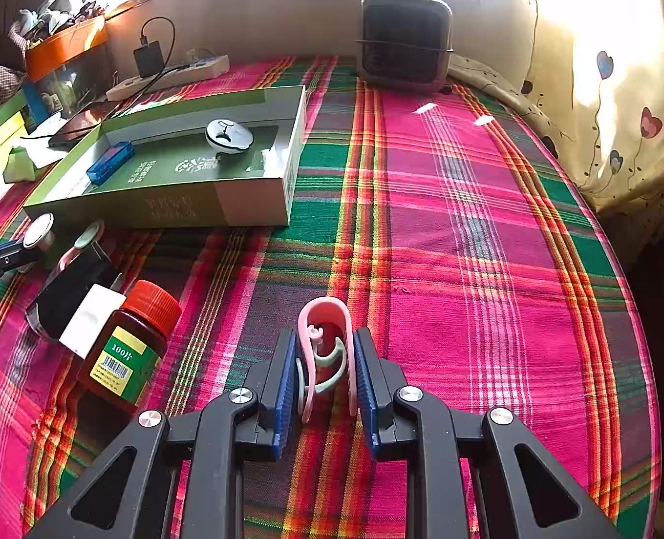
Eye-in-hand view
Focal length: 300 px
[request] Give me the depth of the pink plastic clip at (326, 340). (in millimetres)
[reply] 127
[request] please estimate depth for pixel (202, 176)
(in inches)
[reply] 8.2
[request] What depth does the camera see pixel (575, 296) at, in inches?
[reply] 5.5
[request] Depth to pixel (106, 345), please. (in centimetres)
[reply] 9.2
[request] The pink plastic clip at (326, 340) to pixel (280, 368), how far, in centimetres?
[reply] 3.6
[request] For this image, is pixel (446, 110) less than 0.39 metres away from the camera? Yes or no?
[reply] Yes.
